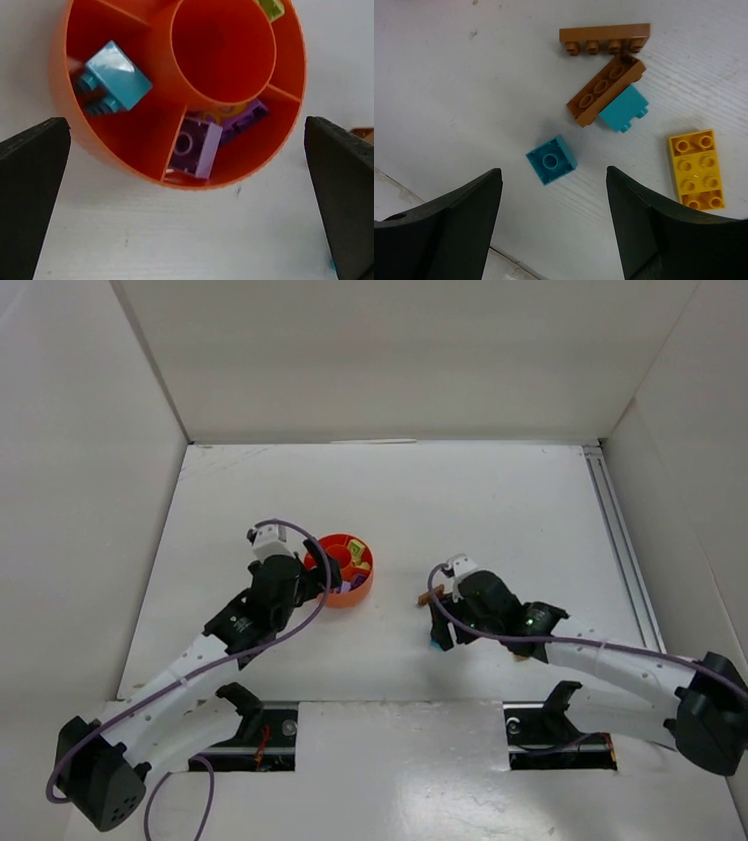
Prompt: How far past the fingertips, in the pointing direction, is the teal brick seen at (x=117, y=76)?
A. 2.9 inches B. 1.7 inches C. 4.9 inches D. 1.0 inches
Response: B. 1.7 inches

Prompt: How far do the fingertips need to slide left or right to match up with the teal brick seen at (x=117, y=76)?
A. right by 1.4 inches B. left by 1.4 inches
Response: B. left by 1.4 inches

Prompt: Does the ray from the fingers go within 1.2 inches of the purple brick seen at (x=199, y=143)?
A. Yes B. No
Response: B. No

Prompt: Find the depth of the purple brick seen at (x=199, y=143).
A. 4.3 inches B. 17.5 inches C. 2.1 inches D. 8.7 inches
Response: D. 8.7 inches

